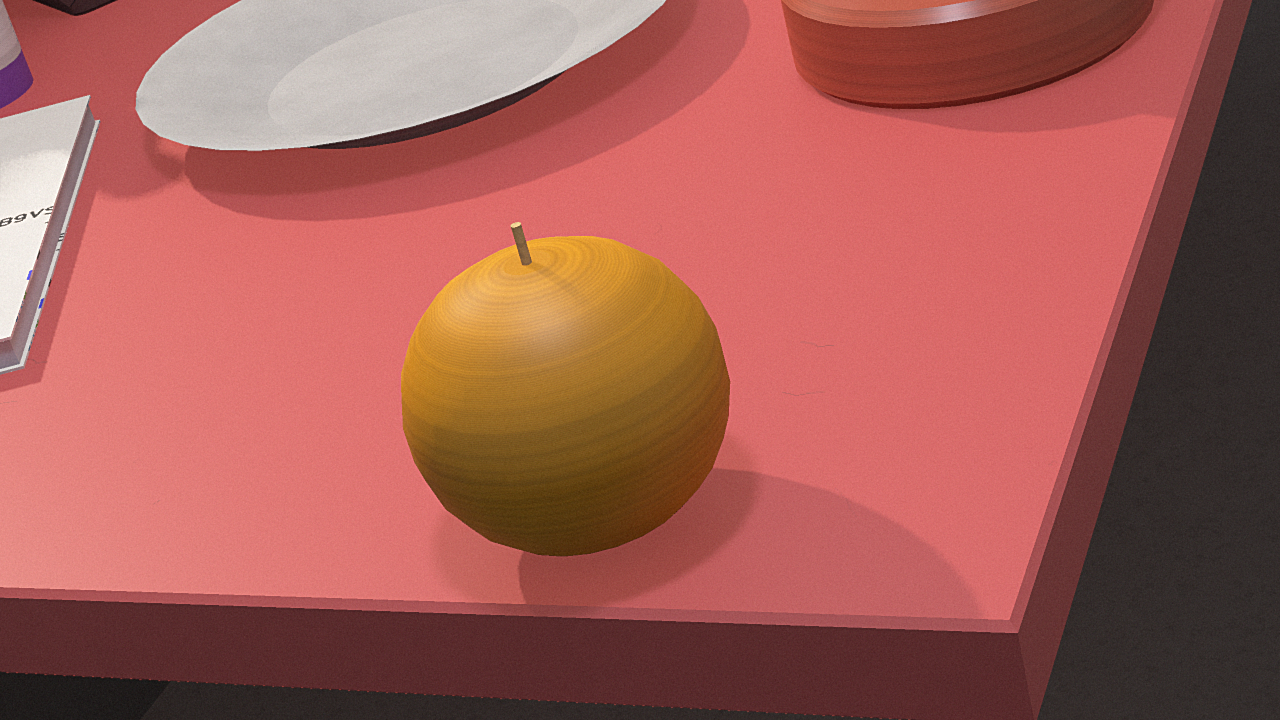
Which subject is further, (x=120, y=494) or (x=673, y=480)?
(x=120, y=494)

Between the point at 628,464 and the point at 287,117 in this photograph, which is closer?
the point at 628,464

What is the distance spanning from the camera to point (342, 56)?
0.877 metres

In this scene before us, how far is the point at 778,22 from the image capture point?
0.808 meters

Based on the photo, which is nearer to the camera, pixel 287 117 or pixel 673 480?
pixel 673 480

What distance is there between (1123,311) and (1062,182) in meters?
0.077

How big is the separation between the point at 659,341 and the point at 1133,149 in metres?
0.218

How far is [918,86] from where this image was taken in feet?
2.305

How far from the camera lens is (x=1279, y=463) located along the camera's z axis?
5.024ft

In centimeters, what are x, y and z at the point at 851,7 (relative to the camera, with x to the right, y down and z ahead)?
(6.9, -11.5, 70.7)

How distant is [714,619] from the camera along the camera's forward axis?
499mm

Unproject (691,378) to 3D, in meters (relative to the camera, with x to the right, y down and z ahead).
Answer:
(0.012, 0.004, 0.501)

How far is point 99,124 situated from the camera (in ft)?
2.908

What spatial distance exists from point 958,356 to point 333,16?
0.421m

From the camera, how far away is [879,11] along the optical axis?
69.9 centimetres

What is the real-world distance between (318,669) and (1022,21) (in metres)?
0.306

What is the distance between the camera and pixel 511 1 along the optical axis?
886 millimetres

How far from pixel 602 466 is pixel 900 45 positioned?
0.258 meters

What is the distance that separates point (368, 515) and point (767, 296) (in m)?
0.134

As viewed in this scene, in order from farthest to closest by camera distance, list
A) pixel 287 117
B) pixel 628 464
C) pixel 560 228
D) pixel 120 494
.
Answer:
1. pixel 287 117
2. pixel 560 228
3. pixel 120 494
4. pixel 628 464

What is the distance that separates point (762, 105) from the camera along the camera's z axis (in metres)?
0.744

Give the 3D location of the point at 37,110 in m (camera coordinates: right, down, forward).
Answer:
(-0.245, -0.101, 0.882)

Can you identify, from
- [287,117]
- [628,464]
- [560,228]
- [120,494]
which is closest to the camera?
[628,464]
